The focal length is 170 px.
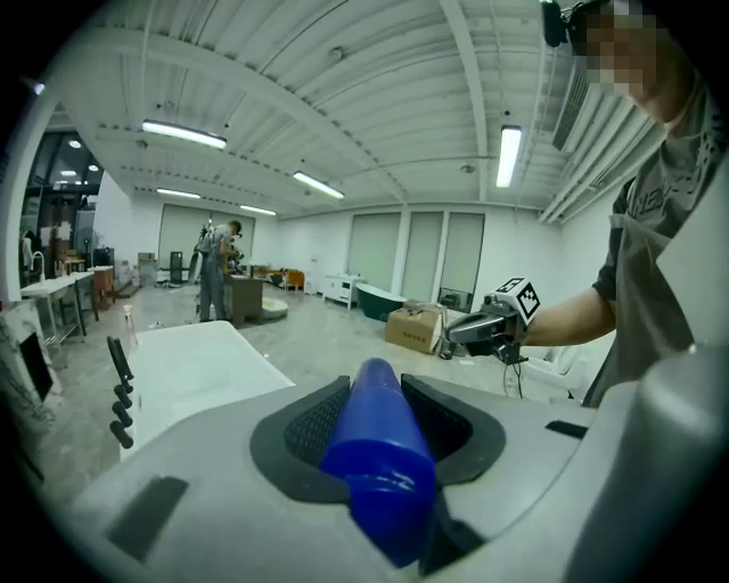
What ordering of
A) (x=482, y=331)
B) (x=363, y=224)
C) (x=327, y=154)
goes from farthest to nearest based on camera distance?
1. (x=363, y=224)
2. (x=327, y=154)
3. (x=482, y=331)

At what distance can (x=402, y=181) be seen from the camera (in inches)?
120.18

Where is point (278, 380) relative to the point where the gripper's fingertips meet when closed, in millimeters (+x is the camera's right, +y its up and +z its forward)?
(-454, -384, 624)

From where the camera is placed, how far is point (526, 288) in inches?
9.20

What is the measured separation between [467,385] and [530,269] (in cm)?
257.2

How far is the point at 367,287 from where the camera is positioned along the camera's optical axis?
13.137 ft

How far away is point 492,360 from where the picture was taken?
7.555ft

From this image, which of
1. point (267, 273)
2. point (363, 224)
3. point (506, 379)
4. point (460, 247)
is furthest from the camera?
point (267, 273)

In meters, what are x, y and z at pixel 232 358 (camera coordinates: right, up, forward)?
(-1.001, -0.487, 1.025)

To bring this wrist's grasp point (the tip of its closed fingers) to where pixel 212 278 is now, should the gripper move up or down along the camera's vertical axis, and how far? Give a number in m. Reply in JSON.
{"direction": "up", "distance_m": 0.243}

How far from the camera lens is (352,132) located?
1798 mm

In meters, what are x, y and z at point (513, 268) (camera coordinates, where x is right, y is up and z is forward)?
(2.737, 0.454, 2.727)

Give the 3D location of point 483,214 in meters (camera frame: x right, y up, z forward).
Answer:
(2.328, 1.585, 2.988)

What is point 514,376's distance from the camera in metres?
1.827

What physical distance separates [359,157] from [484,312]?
2817mm

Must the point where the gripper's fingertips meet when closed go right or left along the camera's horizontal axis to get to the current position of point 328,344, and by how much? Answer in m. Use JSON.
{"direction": "left", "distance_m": 0.578}

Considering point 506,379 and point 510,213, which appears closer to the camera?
point 506,379

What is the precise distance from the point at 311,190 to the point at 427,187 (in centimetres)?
266.9

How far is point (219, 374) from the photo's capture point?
3.301ft

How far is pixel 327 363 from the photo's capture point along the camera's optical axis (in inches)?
72.39

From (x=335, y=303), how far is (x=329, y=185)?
9.719 ft

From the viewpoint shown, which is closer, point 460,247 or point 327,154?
point 327,154

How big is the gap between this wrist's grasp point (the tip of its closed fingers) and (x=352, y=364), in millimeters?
1973

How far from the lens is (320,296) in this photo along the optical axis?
5188 millimetres

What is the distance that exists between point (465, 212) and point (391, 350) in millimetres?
3106

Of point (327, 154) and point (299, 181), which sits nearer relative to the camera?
point (327, 154)

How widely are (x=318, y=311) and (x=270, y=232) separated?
4426 millimetres
